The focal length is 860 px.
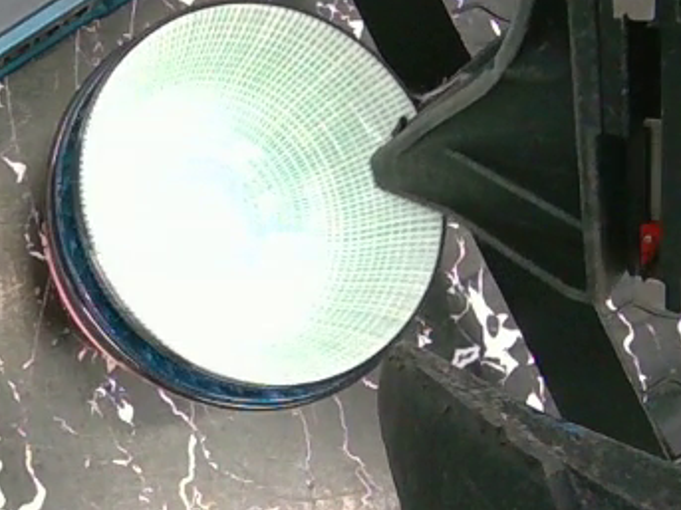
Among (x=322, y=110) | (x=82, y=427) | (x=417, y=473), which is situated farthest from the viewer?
(x=82, y=427)

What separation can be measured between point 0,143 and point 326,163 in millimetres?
138

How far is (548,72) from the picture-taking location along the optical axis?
0.20 metres

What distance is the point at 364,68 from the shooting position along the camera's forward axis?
0.26 metres

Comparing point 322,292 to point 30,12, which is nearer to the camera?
point 322,292

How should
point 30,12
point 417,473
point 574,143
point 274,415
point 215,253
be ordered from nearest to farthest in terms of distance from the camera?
point 417,473, point 574,143, point 215,253, point 30,12, point 274,415

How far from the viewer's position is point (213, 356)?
0.23m

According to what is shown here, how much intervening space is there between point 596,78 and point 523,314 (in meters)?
0.21

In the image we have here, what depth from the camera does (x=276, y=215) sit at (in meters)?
0.26

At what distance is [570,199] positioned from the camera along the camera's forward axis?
220 mm

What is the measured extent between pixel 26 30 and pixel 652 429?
271mm

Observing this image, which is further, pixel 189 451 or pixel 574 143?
pixel 189 451

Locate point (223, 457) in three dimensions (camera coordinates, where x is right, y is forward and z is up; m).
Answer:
(-0.047, 0.341, -0.081)

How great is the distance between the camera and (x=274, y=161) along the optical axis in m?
0.26

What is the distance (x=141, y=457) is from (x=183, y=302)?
124 mm

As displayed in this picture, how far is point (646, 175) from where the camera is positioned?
198mm

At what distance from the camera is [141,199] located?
22.9cm

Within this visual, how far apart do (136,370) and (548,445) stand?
6.20 inches

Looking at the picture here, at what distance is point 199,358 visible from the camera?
0.23 metres

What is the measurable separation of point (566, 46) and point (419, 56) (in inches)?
6.00

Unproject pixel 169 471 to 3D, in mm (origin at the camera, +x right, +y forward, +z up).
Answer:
(-67, 332, -85)

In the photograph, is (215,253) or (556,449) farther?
(215,253)

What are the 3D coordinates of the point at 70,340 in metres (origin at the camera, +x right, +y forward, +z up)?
(-0.104, 0.322, -0.033)
